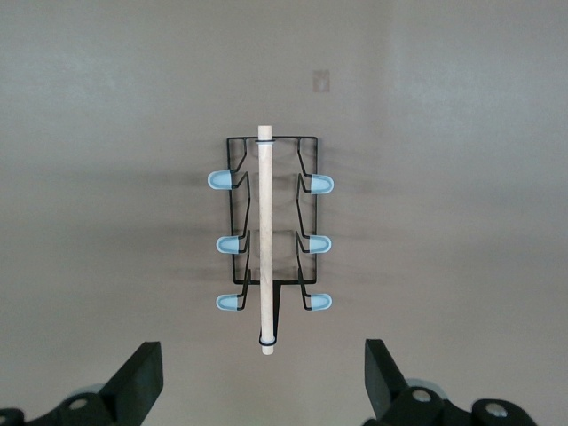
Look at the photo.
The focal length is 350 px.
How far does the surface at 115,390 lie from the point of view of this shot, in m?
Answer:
0.114 m
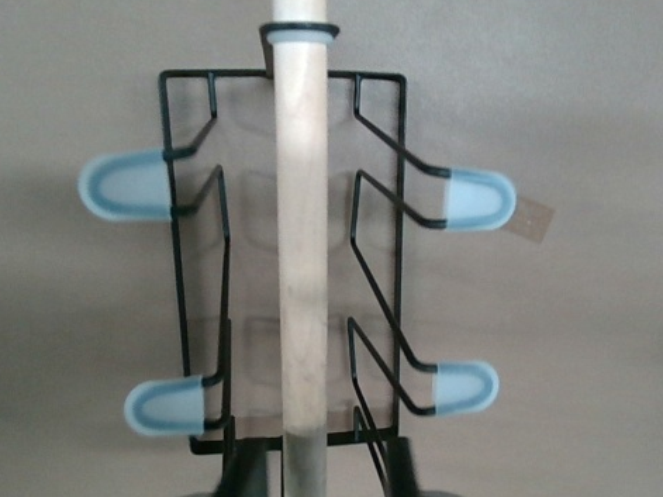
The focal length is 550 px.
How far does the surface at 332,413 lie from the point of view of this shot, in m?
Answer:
0.354 m
